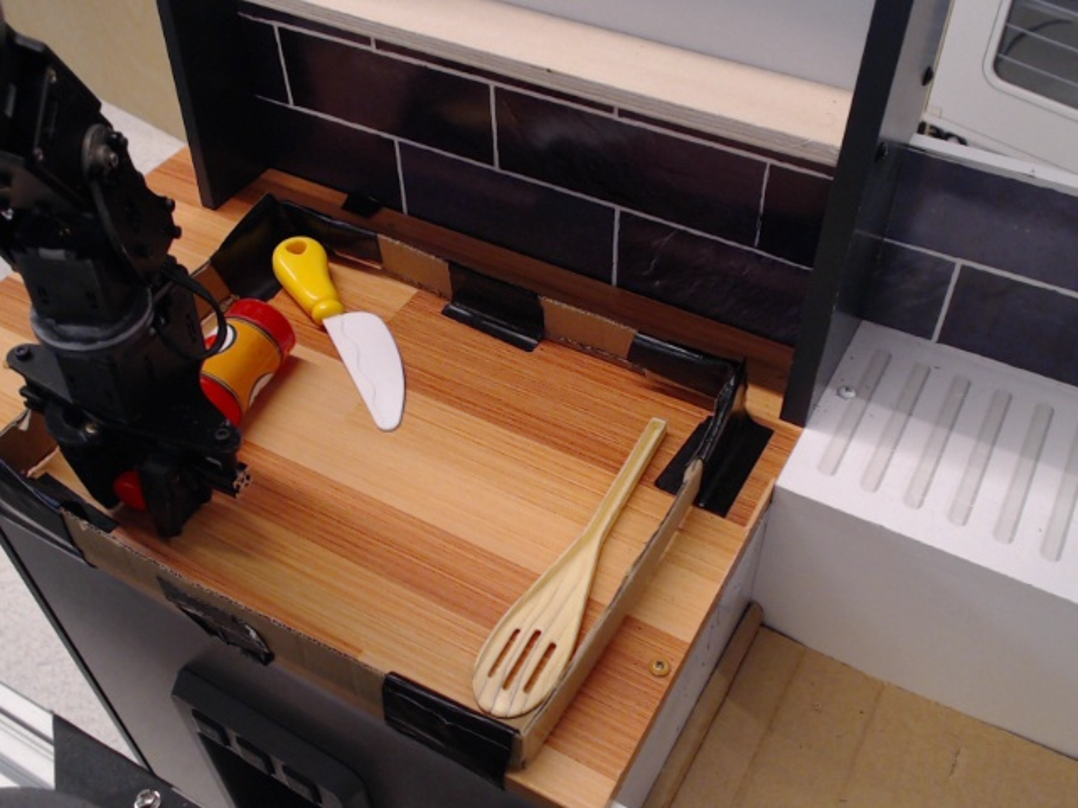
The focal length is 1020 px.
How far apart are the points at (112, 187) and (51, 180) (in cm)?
2.9
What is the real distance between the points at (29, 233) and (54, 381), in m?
0.081
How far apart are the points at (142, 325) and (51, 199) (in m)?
0.073
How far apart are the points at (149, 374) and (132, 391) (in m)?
0.009
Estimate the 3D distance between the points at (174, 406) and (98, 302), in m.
0.061
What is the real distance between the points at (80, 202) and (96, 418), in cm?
10.7
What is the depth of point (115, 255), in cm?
33.2
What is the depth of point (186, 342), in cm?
38.5
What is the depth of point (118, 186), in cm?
31.1
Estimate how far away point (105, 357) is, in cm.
34.7
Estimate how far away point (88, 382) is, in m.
0.363
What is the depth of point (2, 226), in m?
0.324
